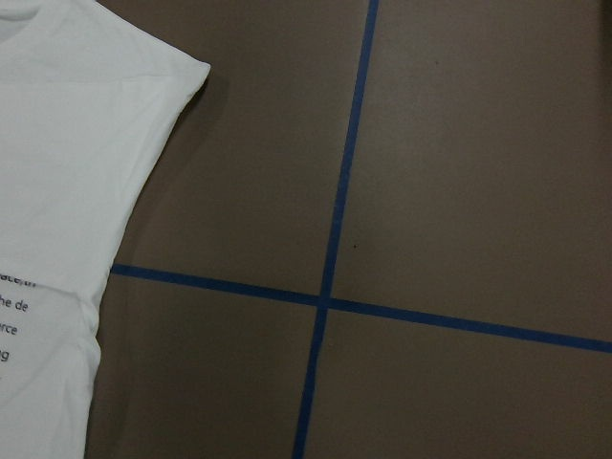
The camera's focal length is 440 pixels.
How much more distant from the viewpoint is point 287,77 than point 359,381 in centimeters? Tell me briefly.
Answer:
by 6.2 centimeters
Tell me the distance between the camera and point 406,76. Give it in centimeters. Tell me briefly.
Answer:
Roughly 46.1 centimeters.
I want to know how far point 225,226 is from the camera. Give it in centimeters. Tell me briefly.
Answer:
42.6 centimeters from the camera.
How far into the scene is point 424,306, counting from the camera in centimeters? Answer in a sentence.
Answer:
The depth is 41.2 centimeters.
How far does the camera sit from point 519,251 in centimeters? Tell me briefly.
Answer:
Approximately 42.3 centimeters.
